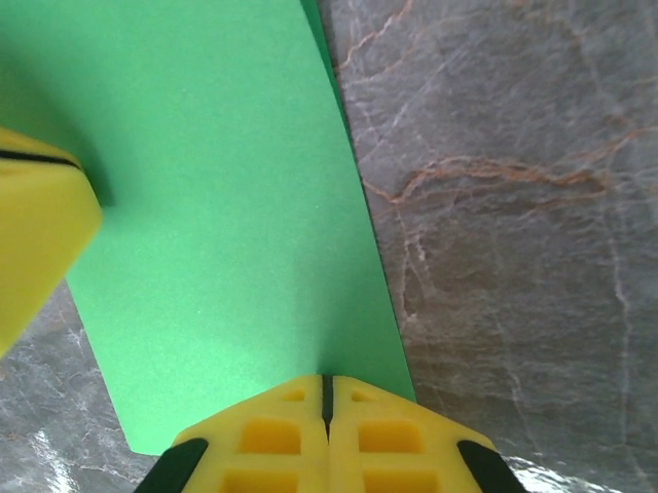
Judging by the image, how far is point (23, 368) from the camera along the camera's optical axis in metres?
0.150

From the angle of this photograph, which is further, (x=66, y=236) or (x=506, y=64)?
(x=66, y=236)

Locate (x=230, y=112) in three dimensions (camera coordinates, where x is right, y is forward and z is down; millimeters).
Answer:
(-19, 76, -25)

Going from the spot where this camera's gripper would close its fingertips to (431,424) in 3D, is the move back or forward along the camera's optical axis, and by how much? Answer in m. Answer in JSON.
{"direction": "back", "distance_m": 0.025}

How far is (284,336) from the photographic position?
9.0 centimetres

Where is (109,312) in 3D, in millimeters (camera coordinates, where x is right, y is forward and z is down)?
(-63, 113, 20)

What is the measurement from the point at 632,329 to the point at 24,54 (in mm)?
133

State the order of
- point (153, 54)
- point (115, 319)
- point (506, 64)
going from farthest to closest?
1. point (115, 319)
2. point (153, 54)
3. point (506, 64)

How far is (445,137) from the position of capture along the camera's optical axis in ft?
0.208

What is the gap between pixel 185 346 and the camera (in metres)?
0.105

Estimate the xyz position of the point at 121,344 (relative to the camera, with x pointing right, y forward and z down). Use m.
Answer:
(-0.062, 0.117, 0.030)

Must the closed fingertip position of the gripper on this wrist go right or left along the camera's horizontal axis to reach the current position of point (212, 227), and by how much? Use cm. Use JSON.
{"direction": "left", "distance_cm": 2.7}

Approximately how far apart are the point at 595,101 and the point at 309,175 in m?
0.045

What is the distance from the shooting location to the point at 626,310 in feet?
0.204

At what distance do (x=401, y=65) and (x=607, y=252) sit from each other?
0.139 ft

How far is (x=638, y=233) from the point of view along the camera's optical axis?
58 mm

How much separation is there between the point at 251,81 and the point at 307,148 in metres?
0.016

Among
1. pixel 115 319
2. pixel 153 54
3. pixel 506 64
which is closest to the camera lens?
pixel 506 64

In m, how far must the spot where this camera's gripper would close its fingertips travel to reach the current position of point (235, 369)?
0.026

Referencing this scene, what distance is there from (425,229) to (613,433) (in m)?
0.049

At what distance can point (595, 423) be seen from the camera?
71 mm

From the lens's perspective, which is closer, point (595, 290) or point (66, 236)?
point (595, 290)

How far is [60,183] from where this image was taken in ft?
0.267

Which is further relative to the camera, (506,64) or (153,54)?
(153,54)

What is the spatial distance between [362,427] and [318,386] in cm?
1.6

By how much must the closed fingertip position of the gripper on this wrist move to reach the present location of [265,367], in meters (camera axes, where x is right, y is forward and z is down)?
(-0.017, 0.003, -0.005)

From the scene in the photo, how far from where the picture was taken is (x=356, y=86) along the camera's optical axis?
0.066m
